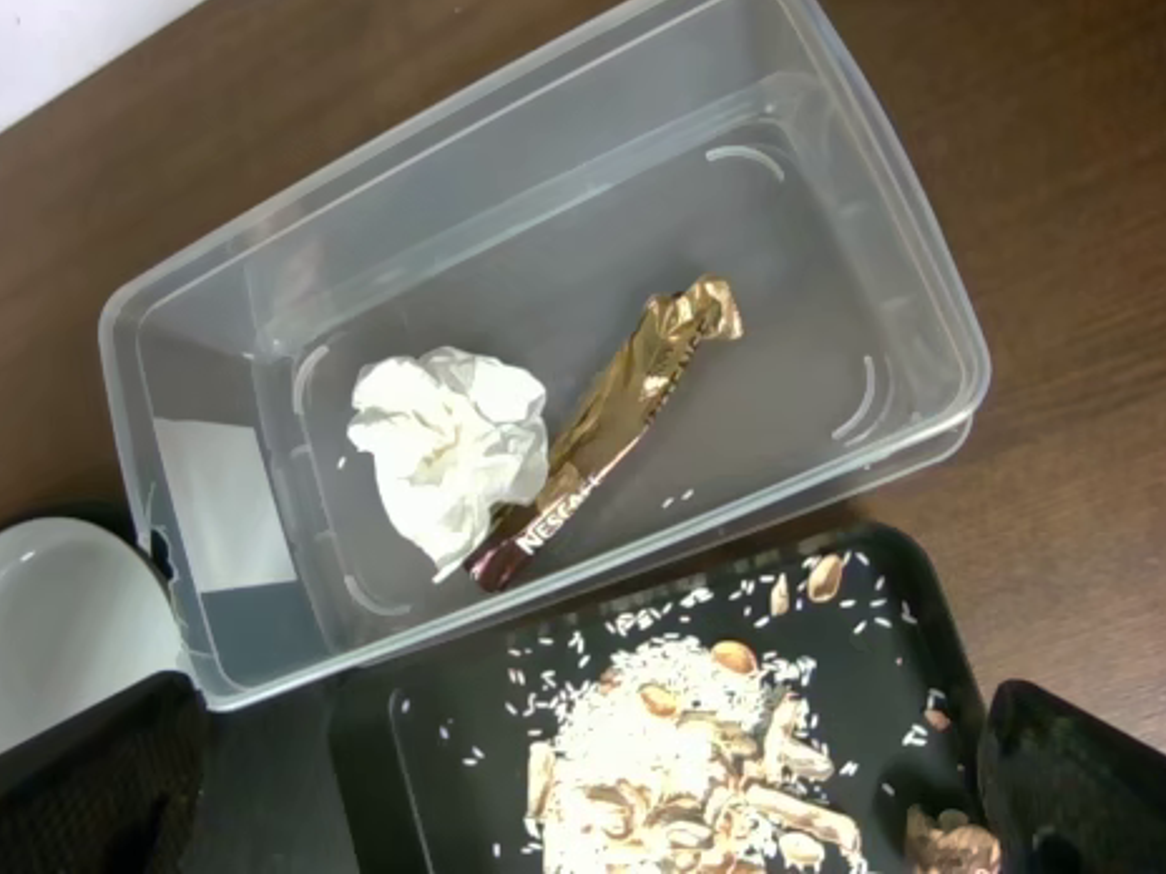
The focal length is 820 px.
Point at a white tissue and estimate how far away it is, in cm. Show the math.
Location: (448, 425)
Edges: (377, 486), (541, 404)
Span in pixels = √((541 − 377)² + (486 − 404)²) = 183 px
Physical span ≈ 8.1 cm
Depth = focal length × physical span / span in pixels = 820 × 8.1 / 183 = 36.3 cm
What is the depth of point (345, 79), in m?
0.457
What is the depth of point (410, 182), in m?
0.347
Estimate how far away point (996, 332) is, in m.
0.343
